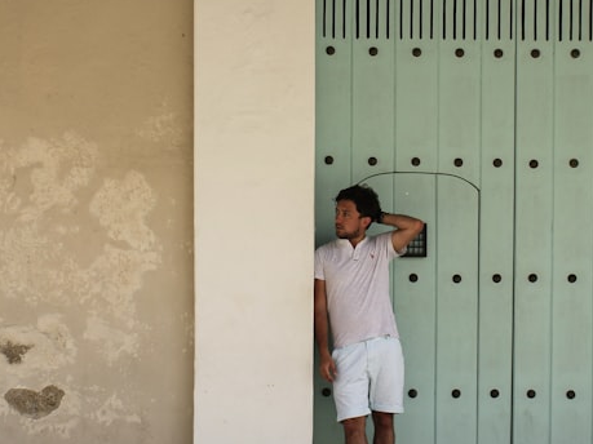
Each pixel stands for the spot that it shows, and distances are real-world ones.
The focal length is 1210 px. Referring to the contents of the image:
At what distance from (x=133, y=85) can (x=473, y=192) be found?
1.70 metres

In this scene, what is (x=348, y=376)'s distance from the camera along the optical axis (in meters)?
5.55

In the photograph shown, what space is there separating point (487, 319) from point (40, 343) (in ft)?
6.97

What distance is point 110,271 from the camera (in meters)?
5.66

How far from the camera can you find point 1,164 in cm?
564

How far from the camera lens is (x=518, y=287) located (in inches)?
230

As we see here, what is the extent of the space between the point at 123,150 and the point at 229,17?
2.61 feet

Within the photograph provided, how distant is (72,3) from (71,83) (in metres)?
0.37

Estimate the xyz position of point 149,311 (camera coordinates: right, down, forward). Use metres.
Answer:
(-0.69, 0.42, 5.67)

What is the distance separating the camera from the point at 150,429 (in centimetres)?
571

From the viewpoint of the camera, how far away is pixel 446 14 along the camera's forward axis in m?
5.76

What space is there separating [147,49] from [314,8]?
798 millimetres

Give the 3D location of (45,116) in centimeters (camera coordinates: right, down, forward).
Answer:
(-117, -49, 561)

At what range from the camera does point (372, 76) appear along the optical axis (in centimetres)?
578

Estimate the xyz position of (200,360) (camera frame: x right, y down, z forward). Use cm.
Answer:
(-44, 63, 556)

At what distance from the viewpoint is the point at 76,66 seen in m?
5.59

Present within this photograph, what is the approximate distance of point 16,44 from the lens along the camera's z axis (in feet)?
18.3

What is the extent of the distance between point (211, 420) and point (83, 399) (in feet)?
2.03
